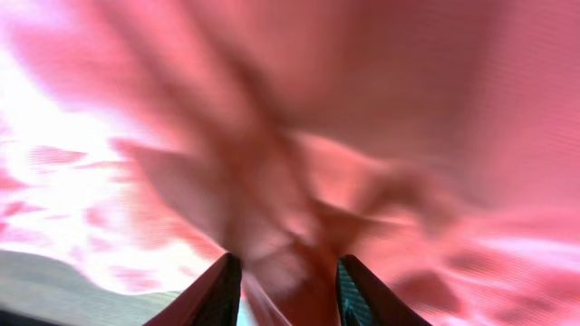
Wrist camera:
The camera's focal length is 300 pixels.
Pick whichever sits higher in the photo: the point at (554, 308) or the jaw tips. the jaw tips
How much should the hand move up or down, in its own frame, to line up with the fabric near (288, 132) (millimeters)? 41 millimeters up
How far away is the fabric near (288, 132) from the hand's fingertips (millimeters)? 44 millimeters
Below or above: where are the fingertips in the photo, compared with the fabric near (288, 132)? below
